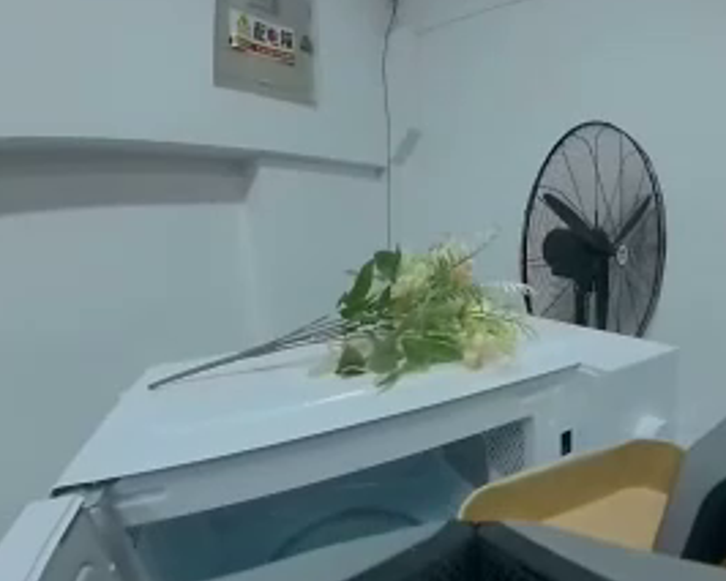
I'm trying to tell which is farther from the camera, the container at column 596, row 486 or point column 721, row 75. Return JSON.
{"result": "point column 721, row 75"}
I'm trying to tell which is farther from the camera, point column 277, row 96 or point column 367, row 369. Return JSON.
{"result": "point column 277, row 96"}
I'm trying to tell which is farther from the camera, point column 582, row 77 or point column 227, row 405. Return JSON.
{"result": "point column 582, row 77"}
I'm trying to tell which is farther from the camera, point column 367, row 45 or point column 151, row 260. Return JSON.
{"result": "point column 367, row 45"}
